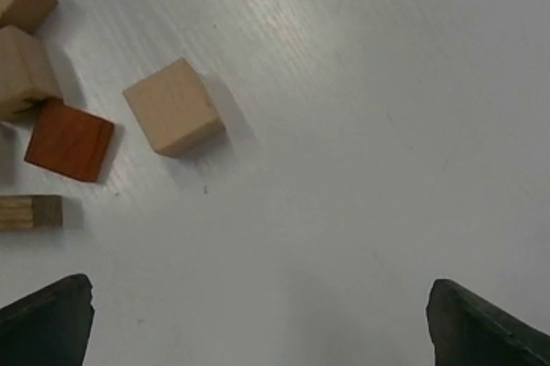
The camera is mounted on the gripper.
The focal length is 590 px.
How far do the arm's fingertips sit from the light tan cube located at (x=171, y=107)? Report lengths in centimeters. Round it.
12cm
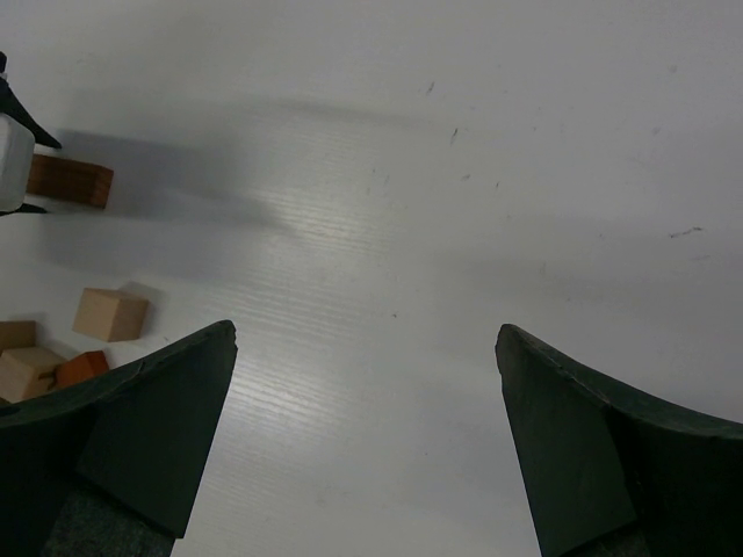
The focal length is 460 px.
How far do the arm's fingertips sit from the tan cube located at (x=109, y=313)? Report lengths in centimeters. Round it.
23cm
